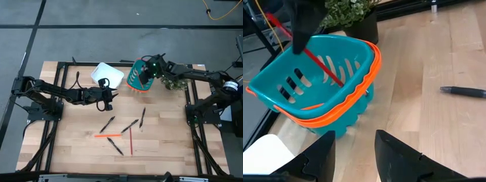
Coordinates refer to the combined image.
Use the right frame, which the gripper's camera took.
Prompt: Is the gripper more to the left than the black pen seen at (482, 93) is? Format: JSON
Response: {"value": true}

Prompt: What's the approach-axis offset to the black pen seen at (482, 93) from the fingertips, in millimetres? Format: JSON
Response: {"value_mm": 150}

